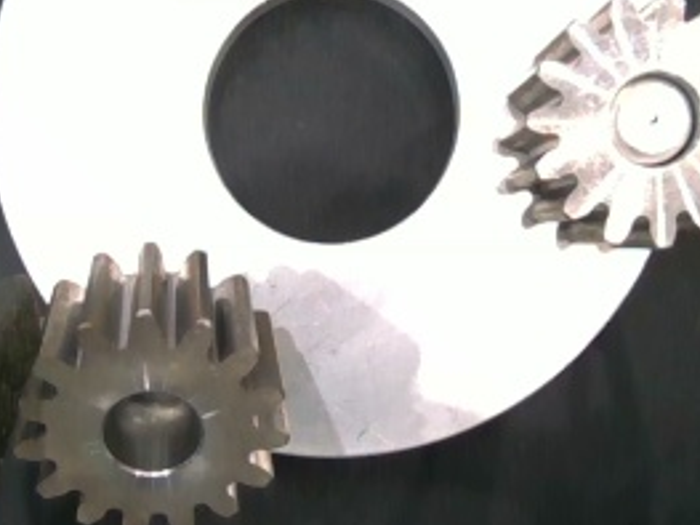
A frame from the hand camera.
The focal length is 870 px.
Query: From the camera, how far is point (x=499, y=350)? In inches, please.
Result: 7.0 inches.
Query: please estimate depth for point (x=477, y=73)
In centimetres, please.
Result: Depth: 17.5 centimetres.
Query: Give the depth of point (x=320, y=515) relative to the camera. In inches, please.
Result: That's 7.2 inches.
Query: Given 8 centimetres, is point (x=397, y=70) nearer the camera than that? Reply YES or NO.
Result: NO.
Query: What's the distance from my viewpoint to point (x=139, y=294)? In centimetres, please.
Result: About 13.1 centimetres.
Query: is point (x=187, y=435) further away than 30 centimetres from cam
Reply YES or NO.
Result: NO.
